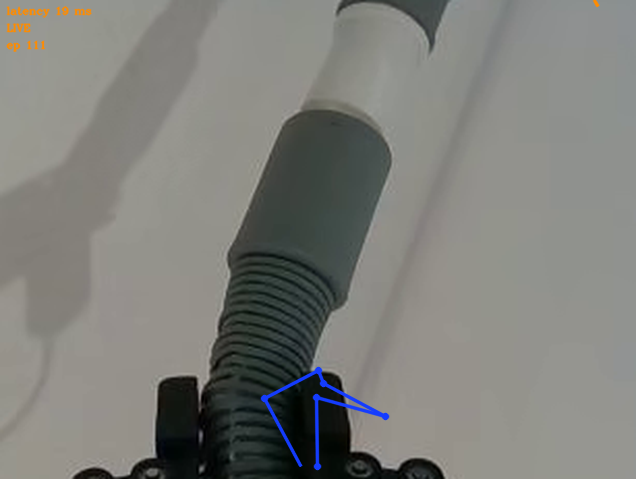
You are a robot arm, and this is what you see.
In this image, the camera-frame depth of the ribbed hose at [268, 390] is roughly 0.159 meters.
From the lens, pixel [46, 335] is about 0.232 meters away.
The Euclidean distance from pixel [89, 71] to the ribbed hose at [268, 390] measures 0.113 meters.
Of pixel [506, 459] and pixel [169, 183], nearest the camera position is pixel [169, 183].
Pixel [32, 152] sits 0.214 meters from the camera.
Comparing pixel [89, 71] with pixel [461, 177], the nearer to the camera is pixel [89, 71].
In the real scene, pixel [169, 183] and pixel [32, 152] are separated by 0.053 meters, point to point.
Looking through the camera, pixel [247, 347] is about 0.163 meters away.
